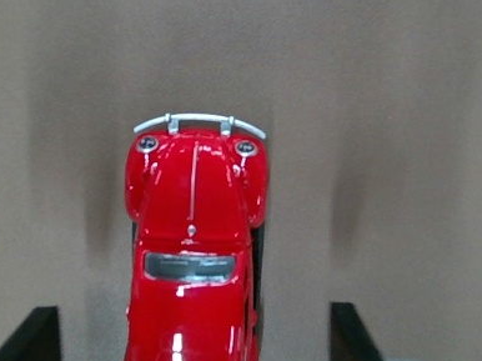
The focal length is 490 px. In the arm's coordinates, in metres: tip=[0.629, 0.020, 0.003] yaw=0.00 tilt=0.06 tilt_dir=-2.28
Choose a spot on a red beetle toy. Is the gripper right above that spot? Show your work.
Red beetle toy: pixel (191, 284)
Spot straight below the gripper: (197, 317)
Gap right in the image ≈ 0.002 m
Gap up in the image ≈ 0.023 m
Image right, in the arm's axes = (cos(yaw), sin(yaw)) = (cos(0.00), sin(0.00)) = (1.000, 0.000)
Image up, in the arm's axes = (-sin(yaw), cos(yaw)) = (0.000, 1.000)
Move = gap right × image right + gap up × image up = 0.002 × (1.000, 0.000) + 0.023 × (0.000, 1.000) = (0.002, 0.023) m
Goal = tip + move = (0.629, 0.020) + (0.002, 0.023) = (0.631, 0.043) m
Distance to move = √(0.002² + 0.023²) = 0.023 m
Lined up (within 0.02 m)? 0.023 ≥ 0.02, so no
